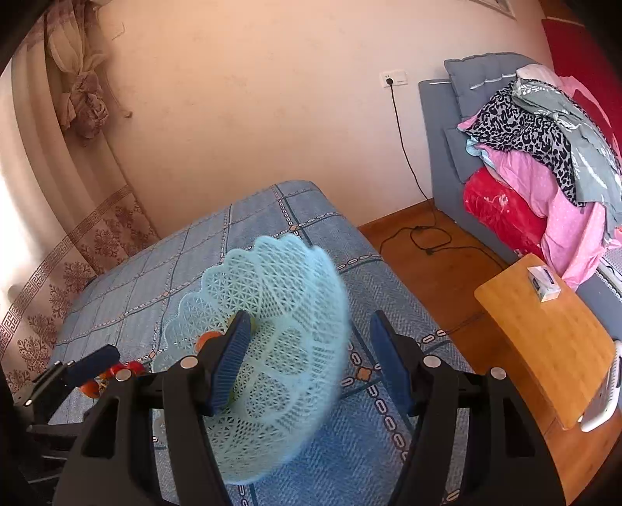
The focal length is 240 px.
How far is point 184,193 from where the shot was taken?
1.029 metres

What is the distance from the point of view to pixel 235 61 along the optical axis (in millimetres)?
753

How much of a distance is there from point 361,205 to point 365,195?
64 millimetres

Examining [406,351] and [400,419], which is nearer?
[406,351]

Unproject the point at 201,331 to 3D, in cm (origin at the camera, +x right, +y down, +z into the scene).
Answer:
(-10.1, 7.2, 20.1)

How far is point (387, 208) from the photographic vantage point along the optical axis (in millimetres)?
1355

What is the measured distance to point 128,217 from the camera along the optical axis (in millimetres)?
926

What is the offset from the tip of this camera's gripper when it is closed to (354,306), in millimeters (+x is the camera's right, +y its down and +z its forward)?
(42, 13, 90)

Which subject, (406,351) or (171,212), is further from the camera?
(171,212)

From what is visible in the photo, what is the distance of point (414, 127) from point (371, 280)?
1.230 metres

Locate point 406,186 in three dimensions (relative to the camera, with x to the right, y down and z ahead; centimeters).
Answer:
(57.5, -40.6, 129.7)

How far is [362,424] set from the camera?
132 millimetres

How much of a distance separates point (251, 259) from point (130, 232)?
1059 millimetres

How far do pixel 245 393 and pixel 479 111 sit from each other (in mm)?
1397

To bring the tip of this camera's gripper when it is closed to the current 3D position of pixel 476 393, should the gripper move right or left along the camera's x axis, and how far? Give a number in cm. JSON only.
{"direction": "right", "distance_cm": 5.8}

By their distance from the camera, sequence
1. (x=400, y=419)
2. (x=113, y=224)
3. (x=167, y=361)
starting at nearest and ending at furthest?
(x=400, y=419) → (x=167, y=361) → (x=113, y=224)

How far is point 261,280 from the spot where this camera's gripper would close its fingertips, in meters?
0.081

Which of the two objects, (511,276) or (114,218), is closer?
(511,276)

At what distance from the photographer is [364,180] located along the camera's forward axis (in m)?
1.221

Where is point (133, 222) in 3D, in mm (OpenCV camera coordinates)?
(-876, -161, 953)

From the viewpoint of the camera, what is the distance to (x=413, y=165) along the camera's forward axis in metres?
1.227

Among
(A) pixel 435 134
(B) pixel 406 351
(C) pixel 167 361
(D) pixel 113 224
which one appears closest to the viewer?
(B) pixel 406 351

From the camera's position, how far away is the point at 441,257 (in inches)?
44.18

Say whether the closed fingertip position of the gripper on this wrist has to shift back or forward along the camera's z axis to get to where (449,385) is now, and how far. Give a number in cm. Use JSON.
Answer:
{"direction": "back", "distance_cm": 7.0}

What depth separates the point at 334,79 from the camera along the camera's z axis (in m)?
0.885

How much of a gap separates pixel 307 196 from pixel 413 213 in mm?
1196

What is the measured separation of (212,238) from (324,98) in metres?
0.898
